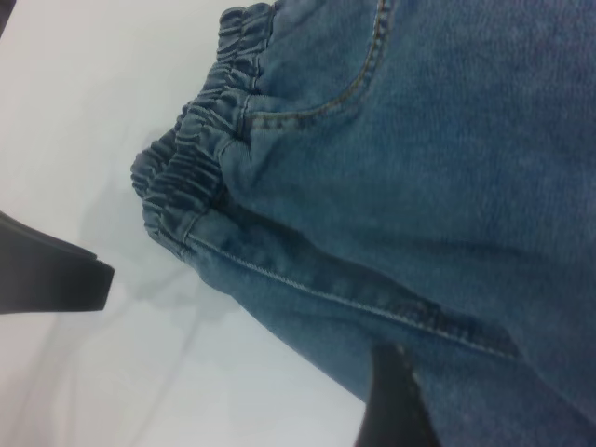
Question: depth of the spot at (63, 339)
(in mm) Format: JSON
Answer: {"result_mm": 447}

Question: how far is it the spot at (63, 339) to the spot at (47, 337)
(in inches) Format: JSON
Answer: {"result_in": 1.0}

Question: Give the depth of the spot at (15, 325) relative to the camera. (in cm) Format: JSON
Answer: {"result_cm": 49.9}

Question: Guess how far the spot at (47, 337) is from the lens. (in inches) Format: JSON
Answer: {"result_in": 18.2}

